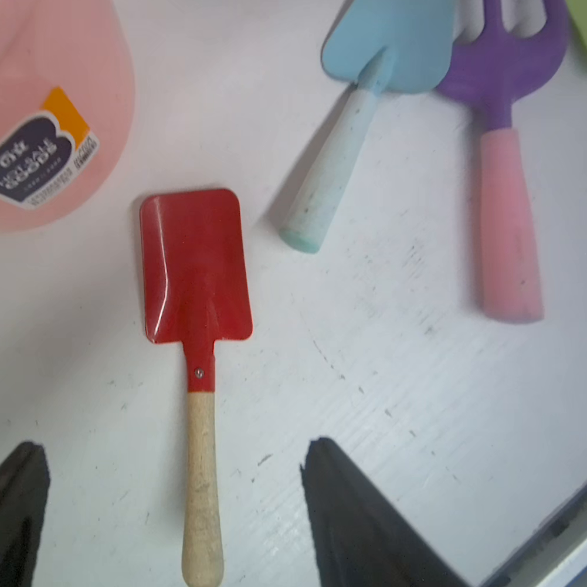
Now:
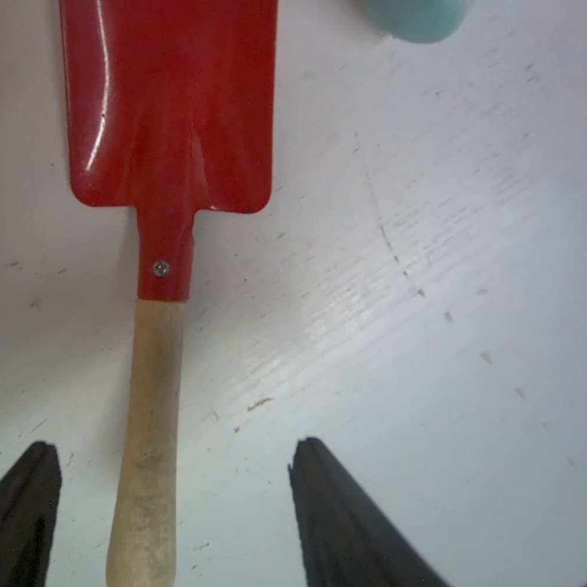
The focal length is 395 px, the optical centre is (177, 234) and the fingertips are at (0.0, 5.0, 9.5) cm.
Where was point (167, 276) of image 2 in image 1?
[203, 378]
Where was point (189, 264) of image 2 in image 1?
[214, 371]
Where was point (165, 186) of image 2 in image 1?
[196, 328]
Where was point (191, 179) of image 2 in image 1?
[210, 324]
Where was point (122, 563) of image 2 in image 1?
[192, 554]
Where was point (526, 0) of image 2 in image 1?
[357, 228]
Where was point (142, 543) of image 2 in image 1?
[202, 538]
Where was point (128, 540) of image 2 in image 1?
[194, 538]
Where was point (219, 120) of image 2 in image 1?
[221, 292]
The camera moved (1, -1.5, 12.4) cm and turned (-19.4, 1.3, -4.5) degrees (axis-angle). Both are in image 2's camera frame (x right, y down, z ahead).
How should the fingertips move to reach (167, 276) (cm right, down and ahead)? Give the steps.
Same point in image 1: (203, 378)
Lens distortion: small, but non-square pixels can throw off triangulation
Estimated depth ≈ 12.6 cm
Right of the camera = (x − centre x) × depth ÷ focal length = (167 − 177) × 12.6 ÷ 395 = -0.3 cm
Down from the camera = (y − centre y) × depth ÷ focal length = (276 − 234) × 12.6 ÷ 395 = 1.3 cm
Offset = (right, down, depth) − fingertips = (-0.3, 1.3, 12.6) − (0.0, 5.0, 9.5) = (-0.3, -3.7, 3.1) cm
Between the fingers? no
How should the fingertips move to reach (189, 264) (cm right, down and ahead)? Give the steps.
Same point in image 1: (214, 371)
Lens distortion: small, but non-square pixels can throw off triangulation
Estimated depth ≈ 13.1 cm
Right of the camera = (x − centre x) × depth ÷ focal length = (189 − 177) × 13.1 ÷ 395 = 0.4 cm
Down from the camera = (y − centre y) × depth ÷ focal length = (264 − 234) × 13.1 ÷ 395 = 1.0 cm
Offset = (right, down, depth) − fingertips = (0.4, 1.0, 13.1) − (0.0, 5.0, 9.5) = (0.4, -4.0, 3.6) cm
Between the fingers? no
